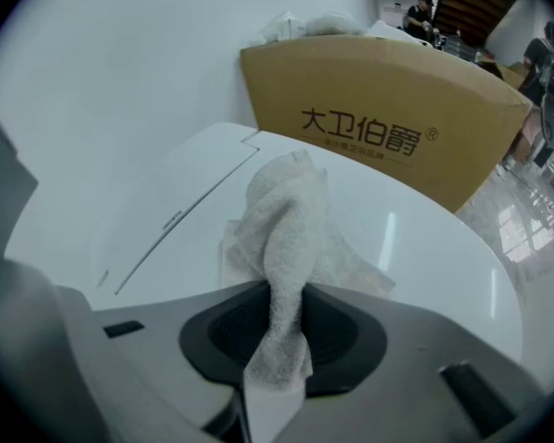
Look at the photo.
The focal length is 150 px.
- For this image, determine the depth of pixel x=183, y=82.
- 10.5 inches
- Please report the distance between the lens and the cloth located at x=287, y=218.
- 4.4 inches
- Need depth of pixel x=415, y=208 from the camera.
- 5.4 inches
- Estimate depth: pixel x=415, y=232.
- 5.0 inches
